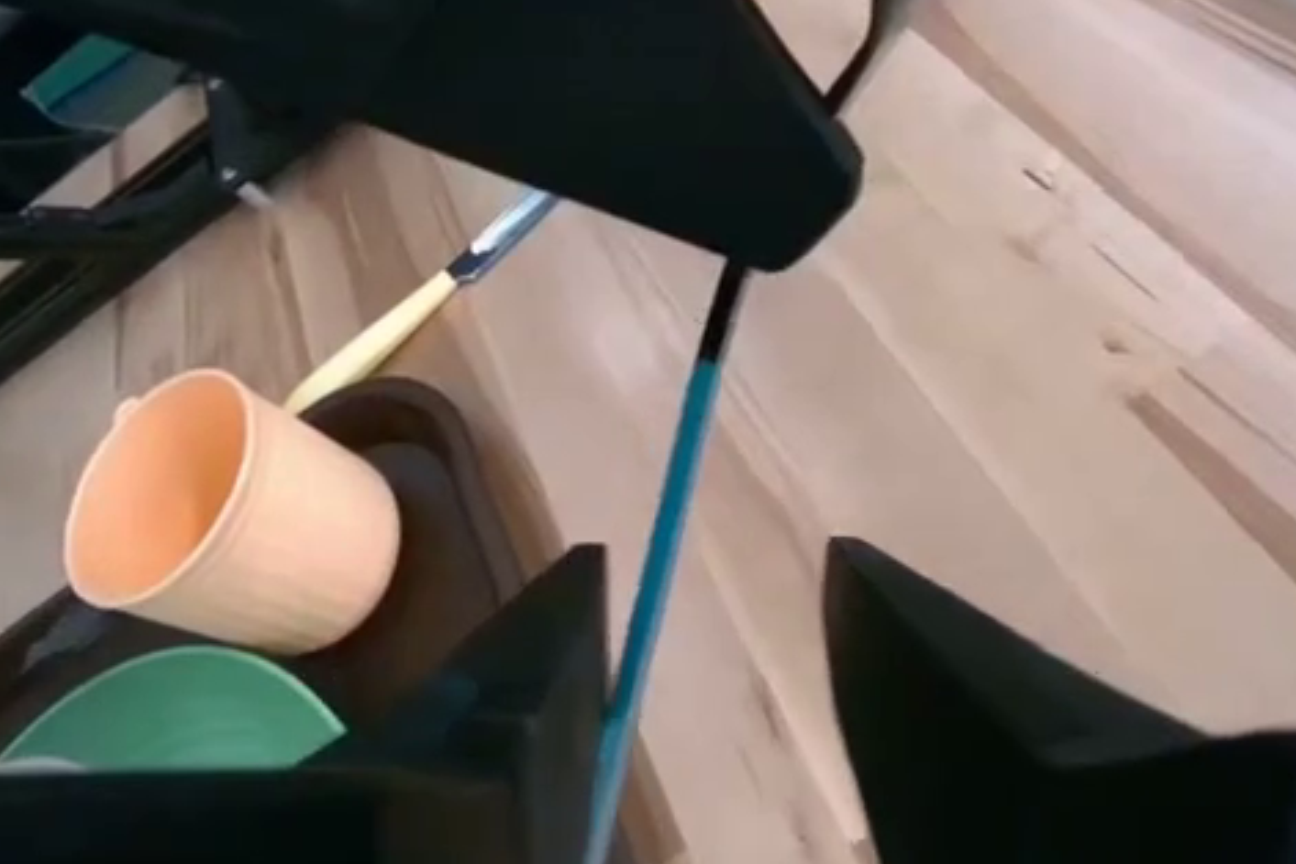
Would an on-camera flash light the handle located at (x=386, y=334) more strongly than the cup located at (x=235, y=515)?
No.
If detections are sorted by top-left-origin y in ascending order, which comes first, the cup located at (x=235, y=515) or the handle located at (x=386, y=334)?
The handle.
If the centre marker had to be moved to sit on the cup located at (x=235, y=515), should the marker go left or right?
Left.
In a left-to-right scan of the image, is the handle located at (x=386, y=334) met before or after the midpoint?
Before.
